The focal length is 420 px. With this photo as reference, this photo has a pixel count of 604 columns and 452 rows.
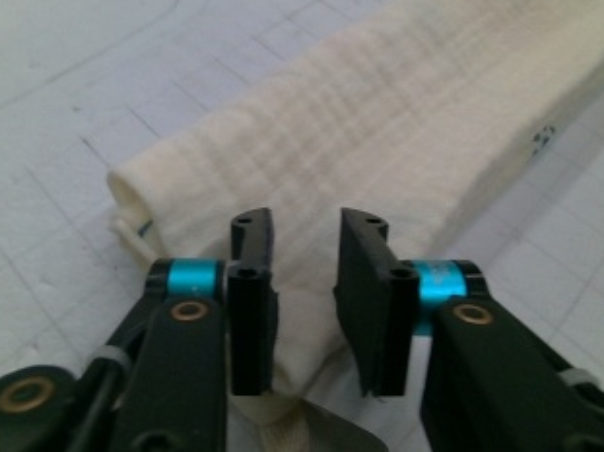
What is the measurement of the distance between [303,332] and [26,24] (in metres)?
0.165

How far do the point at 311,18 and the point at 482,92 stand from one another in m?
0.076

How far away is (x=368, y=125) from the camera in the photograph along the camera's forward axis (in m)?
0.140

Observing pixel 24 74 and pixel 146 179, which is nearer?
pixel 146 179

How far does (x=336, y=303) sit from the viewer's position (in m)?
0.098

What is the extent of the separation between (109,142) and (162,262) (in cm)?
7.7

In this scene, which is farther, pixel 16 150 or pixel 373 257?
pixel 16 150

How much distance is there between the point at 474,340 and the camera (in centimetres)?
6.4

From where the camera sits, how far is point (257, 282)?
0.071 metres

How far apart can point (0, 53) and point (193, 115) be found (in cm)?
8.0

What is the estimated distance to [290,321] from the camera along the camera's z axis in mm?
96

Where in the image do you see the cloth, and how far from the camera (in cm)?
(397, 129), 14.2 cm

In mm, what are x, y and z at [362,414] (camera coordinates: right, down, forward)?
(13, 42, 95)

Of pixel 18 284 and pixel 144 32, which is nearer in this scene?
pixel 18 284

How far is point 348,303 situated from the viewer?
0.296ft

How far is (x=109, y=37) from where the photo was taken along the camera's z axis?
0.160 meters

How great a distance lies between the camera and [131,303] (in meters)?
0.112

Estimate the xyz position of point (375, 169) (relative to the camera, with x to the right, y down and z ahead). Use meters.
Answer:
(0.022, -0.017, 0.130)
